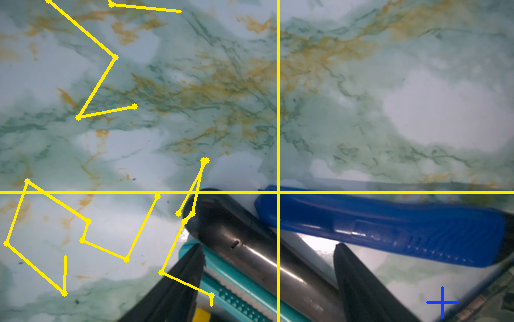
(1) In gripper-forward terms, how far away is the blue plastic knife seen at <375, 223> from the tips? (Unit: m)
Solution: 0.011 m
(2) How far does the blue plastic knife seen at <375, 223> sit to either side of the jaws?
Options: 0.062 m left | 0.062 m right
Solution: 0.062 m right
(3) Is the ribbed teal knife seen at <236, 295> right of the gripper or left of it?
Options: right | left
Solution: left
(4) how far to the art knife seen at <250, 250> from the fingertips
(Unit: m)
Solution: 0.008 m
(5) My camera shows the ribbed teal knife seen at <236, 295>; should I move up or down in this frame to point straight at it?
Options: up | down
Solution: down
